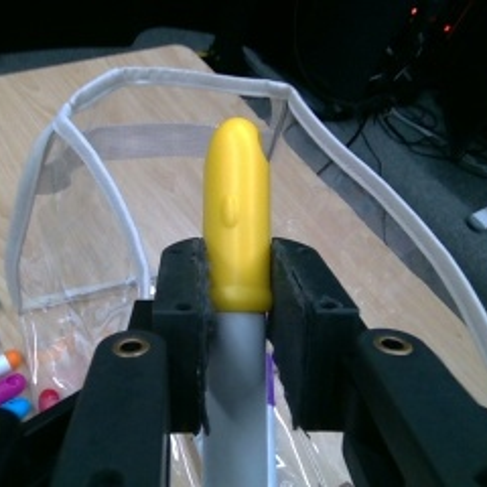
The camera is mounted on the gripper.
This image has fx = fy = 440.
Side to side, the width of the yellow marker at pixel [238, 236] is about 1.6 centimetres.
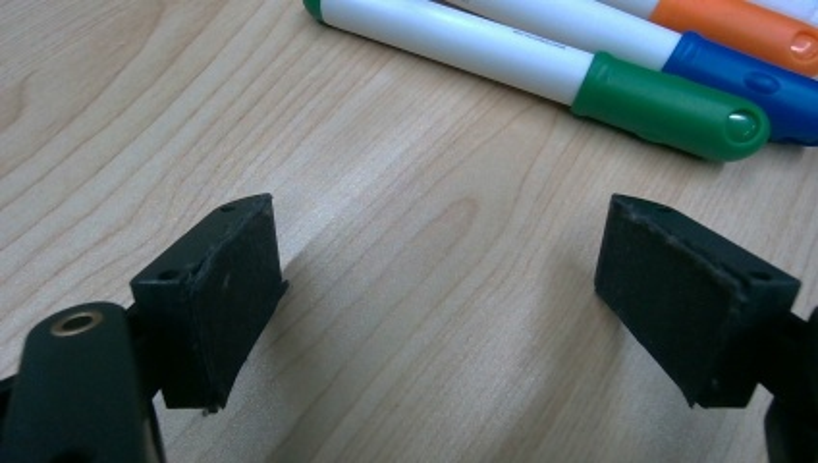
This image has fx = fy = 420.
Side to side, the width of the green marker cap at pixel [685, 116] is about 1.6 centimetres.
